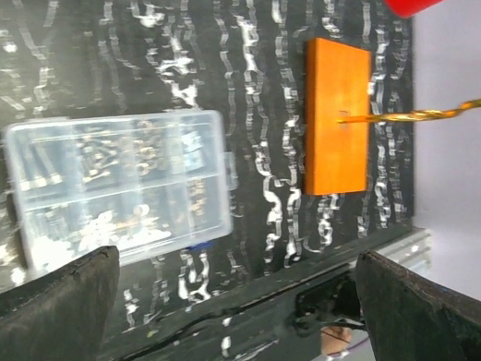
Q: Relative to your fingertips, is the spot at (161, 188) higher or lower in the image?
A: Higher
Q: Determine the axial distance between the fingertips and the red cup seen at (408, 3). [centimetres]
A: About 18.3 centimetres
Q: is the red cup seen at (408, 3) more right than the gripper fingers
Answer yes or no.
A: Yes
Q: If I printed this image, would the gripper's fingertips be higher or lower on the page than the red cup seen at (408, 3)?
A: Lower
